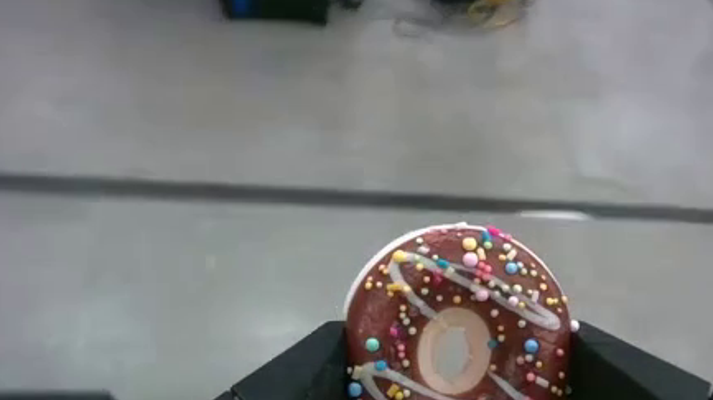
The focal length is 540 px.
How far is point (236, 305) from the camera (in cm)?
147.5
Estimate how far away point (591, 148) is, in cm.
204.6
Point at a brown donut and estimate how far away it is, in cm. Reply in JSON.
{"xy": [455, 277], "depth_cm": 9.9}
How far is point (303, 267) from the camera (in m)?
1.576
